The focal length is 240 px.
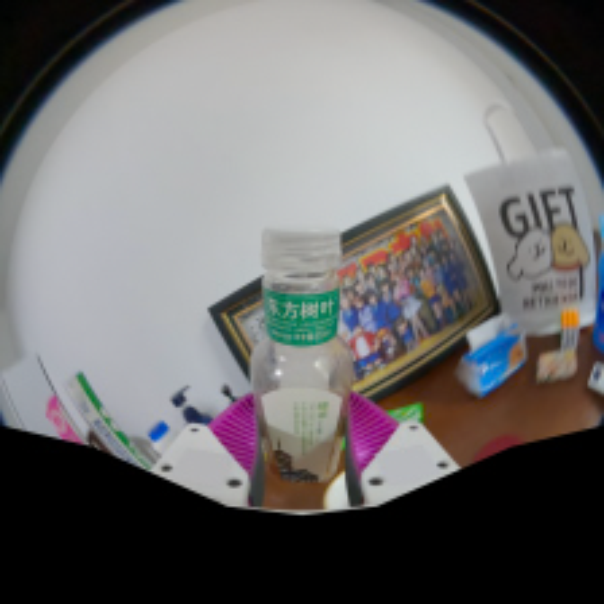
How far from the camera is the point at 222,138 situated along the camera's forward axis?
442mm

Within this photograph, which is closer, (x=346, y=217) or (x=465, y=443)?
(x=465, y=443)

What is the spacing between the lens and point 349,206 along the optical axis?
1.579 feet

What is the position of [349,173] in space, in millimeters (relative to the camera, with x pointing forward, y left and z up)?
(467, -102, 284)

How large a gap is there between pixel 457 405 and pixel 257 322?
42.3 cm

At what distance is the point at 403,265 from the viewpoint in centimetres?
45.1

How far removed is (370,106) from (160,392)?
97.1 cm

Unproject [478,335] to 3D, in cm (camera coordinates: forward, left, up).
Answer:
(29.8, -28.3, -5.7)

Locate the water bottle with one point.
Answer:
[303,365]

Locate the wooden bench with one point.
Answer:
(513,432)

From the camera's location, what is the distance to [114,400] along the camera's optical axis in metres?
0.557

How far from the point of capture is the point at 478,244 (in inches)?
16.39

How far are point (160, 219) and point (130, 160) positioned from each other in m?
0.258

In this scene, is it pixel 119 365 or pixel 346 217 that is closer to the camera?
pixel 346 217

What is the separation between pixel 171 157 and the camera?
44.3 centimetres

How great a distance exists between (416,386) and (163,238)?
665mm

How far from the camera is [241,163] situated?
0.457m

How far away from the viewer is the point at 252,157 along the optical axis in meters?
0.455

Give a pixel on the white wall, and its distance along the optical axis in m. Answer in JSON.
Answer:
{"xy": [244, 136], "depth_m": 0.443}

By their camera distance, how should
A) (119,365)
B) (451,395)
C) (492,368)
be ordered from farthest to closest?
(119,365), (451,395), (492,368)
